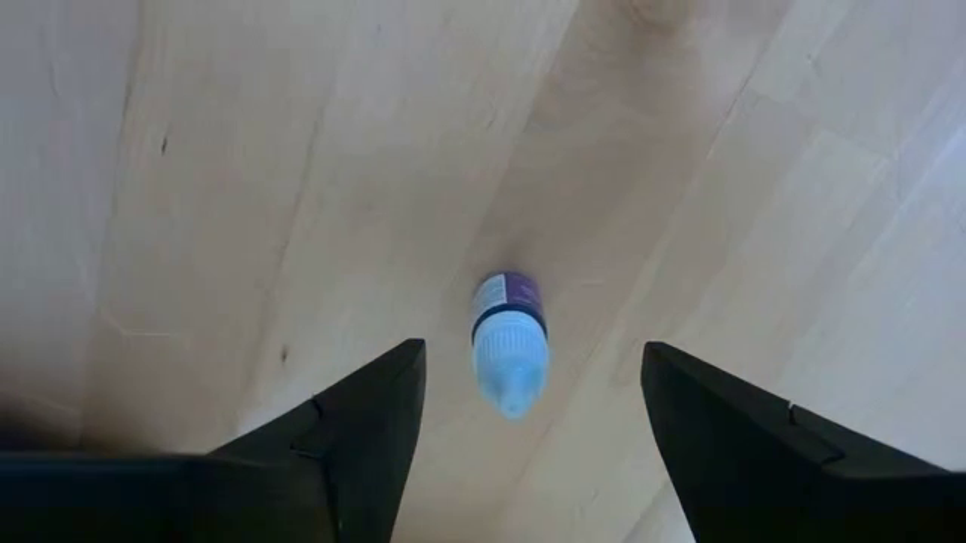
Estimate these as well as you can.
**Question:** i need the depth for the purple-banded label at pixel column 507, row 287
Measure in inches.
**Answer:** 5.0 inches from the camera.

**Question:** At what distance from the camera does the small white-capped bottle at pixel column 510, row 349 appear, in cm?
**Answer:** About 11.0 centimetres.

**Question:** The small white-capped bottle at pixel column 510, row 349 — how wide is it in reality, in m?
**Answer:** 0.017 metres, roughly.

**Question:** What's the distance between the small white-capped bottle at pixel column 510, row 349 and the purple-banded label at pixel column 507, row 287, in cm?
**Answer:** The distance is about 2.3 centimetres.

